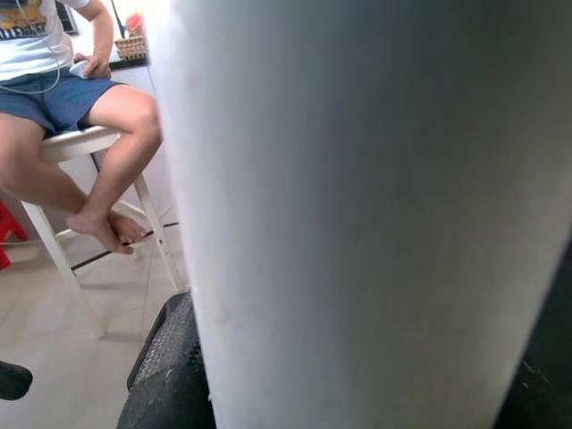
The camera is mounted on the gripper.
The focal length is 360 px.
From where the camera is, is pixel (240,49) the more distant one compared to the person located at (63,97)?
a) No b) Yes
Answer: a)
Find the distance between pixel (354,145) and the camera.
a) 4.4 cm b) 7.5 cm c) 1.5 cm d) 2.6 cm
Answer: a)
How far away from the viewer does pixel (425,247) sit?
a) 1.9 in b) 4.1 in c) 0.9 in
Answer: a)
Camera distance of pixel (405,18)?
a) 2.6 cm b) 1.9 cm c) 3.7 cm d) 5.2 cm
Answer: c)
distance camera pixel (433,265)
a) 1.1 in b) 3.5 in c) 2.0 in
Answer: c)
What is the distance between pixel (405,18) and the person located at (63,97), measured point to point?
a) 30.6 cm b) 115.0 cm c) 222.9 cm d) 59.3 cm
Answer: b)
